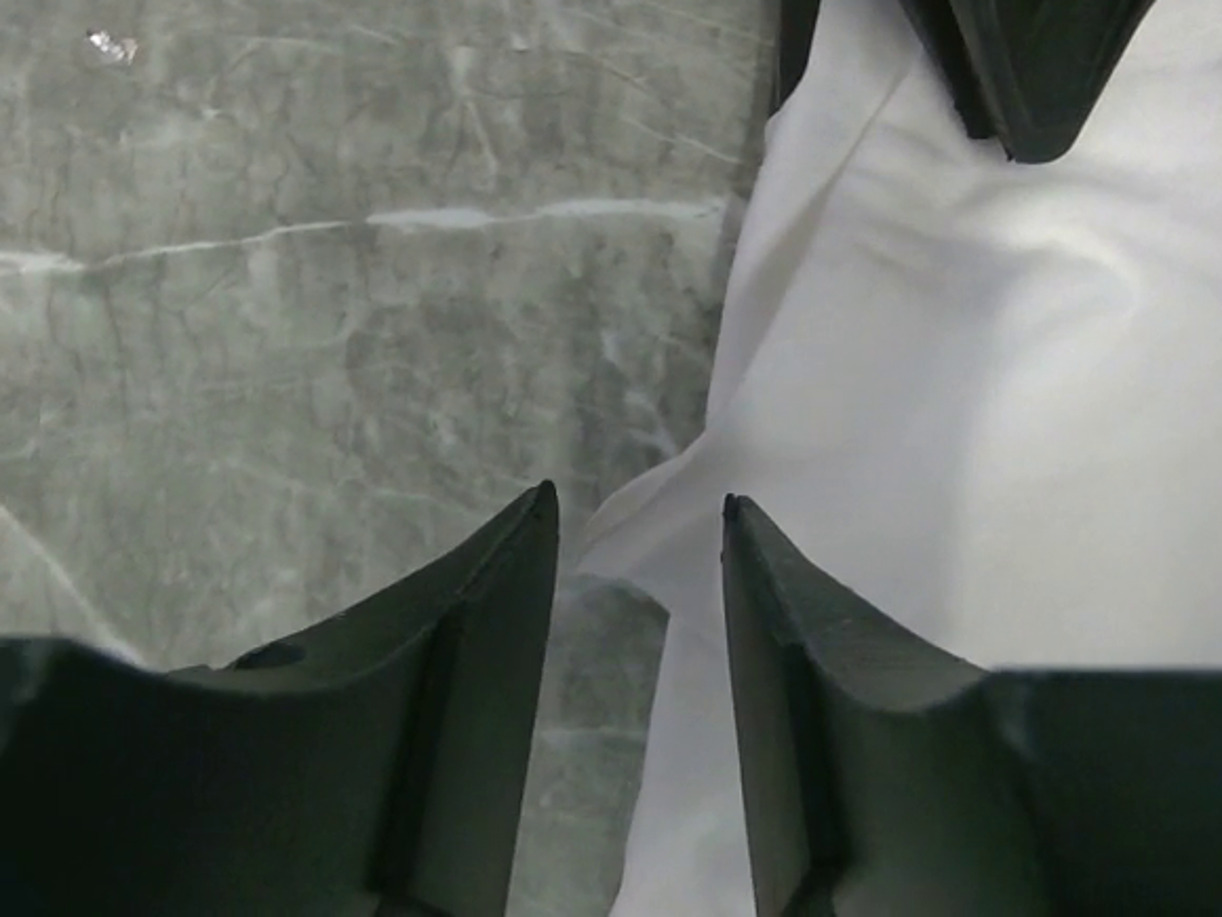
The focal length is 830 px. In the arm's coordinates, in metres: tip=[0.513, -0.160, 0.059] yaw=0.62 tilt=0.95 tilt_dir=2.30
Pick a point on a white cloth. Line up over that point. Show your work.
White cloth: at (1037, 401)
Spot straight below the gripper: (671, 505)
Gap right in the image ≈ 0.081 m
Gap up in the image ≈ 0.024 m
Image right, in the arm's axes = (cos(yaw), sin(yaw)) = (cos(0.62), sin(0.62)) = (0.814, 0.581)
Image up, in the arm's axes = (-sin(yaw), cos(yaw)) = (-0.581, 0.814)
Move = gap right × image right + gap up × image up = 0.081 × (0.814, 0.581) + 0.024 × (-0.581, 0.814) = (0.052, 0.067) m
New position = tip + move = (0.513, -0.160) + (0.052, 0.067) = (0.565, -0.093) m
Length of the move = √(0.052² + 0.067²) = 0.085 m
Lined up before the move (within 0.02 m)? 0.085 ≥ 0.02, so no
